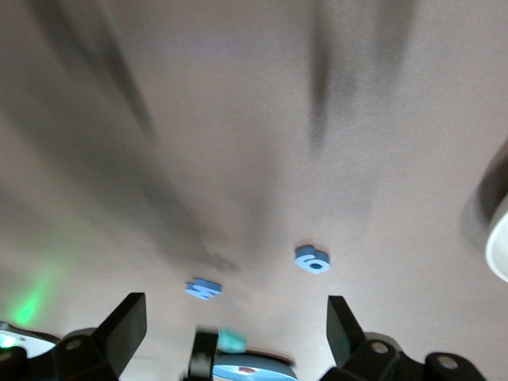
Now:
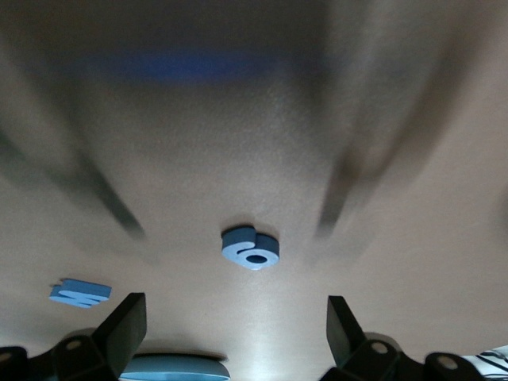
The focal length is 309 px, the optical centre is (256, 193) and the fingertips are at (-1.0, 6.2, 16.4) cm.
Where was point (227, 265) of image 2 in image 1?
[298, 271]
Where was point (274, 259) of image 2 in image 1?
[327, 267]
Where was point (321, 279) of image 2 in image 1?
[360, 283]
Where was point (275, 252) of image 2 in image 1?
[327, 261]
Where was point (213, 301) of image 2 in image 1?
[287, 300]
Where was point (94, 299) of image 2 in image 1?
[212, 293]
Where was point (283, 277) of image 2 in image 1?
[334, 281]
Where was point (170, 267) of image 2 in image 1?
[261, 272]
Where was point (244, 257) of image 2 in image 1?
[308, 264]
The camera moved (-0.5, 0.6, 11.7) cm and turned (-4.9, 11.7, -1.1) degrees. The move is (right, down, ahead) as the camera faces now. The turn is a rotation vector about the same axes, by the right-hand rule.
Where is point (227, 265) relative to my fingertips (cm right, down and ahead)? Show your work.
Same point in image 1: (298, 271)
Lens distortion: small
With the camera's turn undone = (298, 271) rotated by (4.9, -11.7, 1.1) degrees = (233, 243)
Shift in y = 243 - 265 = -22 px
Pixels from centre = 243 - 193 = 50 px
Depth = (focal length × move down - pixels from centre × move ahead) / shift = (309 × 0.6 - 50 × 11.7) / (-22) = (185.4 - 585) / (-22) = -399.6 / (-22) = 18.2 cm
Right of the camera = (x - centre x) × depth / focal length = (227 - 256) × 18.2 / 309 = -1.7 cm
Down from the camera = (y - centre y) × depth / focal length = (265 - 193) × 18.2 / 309 = 4.2 cm
From the fingertips = (right, down, depth) - fingertips = (-1.7, 4.2, 18.2) - (-1.0, 6.2, 16.4) = (-0.7, -2.0, 1.8) cm
Is that point where the fingertips would close? no
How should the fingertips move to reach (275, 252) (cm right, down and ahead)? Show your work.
Same point in image 1: (327, 261)
Lens distortion: small
With the camera's turn undone = (327, 261) rotated by (4.9, -11.7, 1.1) degrees = (261, 233)
Shift in y = 233 - 252 = -19 px
Pixels from centre = 233 - 193 = 40 px
Depth = (focal length × move down - pixels from centre × move ahead) / shift = (309 × 0.6 - 40 × 11.7) / (-19) = (185.4 - 468) / (-19) = -282.6 / (-19) = 14.9 cm
Right of the camera = (x - centre x) × depth / focal length = (275 - 256) × 14.9 / 309 = 0.9 cm
Down from the camera = (y - centre y) × depth / focal length = (252 - 193) × 14.9 / 309 = 2.8 cm
From the fingertips = (right, down, depth) - fingertips = (0.9, 2.8, 14.9) - (-1.0, 6.2, 16.4) = (1.9, -3.4, -1.5) cm
Is that point where the fingertips would close? no
